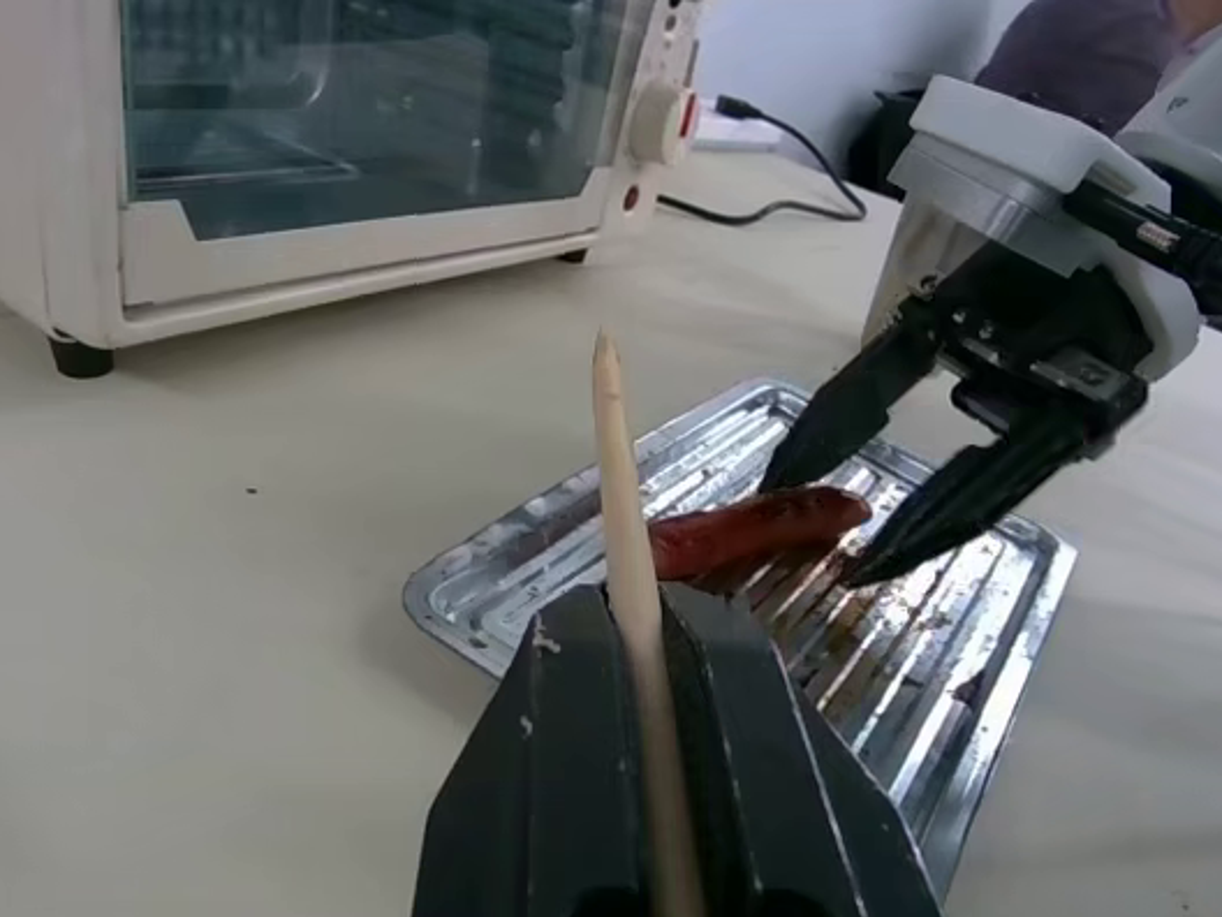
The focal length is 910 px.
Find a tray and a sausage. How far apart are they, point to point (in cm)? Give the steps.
Tray: at (917, 661), depth ≈ 26.2 cm
Sausage: at (778, 522), depth ≈ 28.7 cm
Offset in the image plane ≈ 5.4 cm
Depth offset = 28.7 - 26.2 = 2.5 cm
Distance = √(offset in the image plane² + depth offset²) = √(5.4² + 2.5²) = 6.0 cm
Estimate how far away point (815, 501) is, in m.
0.30
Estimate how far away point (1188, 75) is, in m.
0.27
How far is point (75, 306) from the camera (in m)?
0.28
